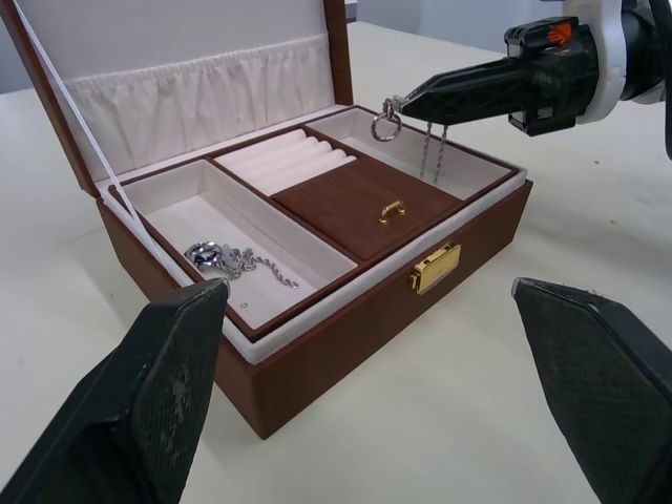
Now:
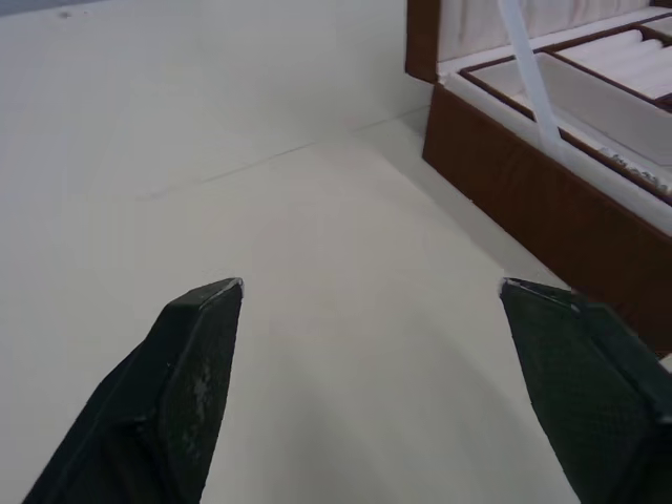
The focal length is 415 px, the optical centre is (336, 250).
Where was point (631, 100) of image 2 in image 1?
[255, 197]
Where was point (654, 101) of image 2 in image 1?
[268, 198]
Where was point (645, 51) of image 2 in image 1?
[295, 149]
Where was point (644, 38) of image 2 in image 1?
[306, 135]
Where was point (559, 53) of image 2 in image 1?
[217, 158]
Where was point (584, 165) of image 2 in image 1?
[171, 269]
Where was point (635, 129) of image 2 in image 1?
[261, 222]
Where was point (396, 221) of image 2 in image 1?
[68, 332]
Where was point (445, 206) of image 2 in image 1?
[125, 308]
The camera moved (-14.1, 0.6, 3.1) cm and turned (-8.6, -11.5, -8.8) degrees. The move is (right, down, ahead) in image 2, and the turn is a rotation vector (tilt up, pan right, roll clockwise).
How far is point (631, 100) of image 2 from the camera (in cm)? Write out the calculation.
In image 1: (255, 197)
Lens distortion: small
With the camera's turn undone = (255, 197) rotated by (8.6, 11.5, 8.8) degrees = (352, 128)
Shift in x = 352 - 631 = -279 px
Pixels from centre = 352 - 336 = 16 px
Depth = (focal length × move right - pixels from centre × move ahead) / shift = (415 × (-14.1) - 16 × 3.1) / (-279) = (-5851.5 - 49.6) / (-279) = -5901.1 / (-279) = 21.2 cm
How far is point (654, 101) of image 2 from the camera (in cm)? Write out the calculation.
In image 1: (268, 198)
Lens distortion: small
With the camera's turn undone = (268, 198) rotated by (8.6, 11.5, 8.8) degrees = (365, 130)
Shift in x = 365 - 654 = -289 px
Pixels from centre = 365 - 336 = 29 px
Depth = (focal length × move right - pixels from centre × move ahead) / shift = (415 × (-14.1) - 29 × 3.1) / (-289) = (-5851.5 - 89.9) / (-289) = -5941.4 / (-289) = 20.6 cm
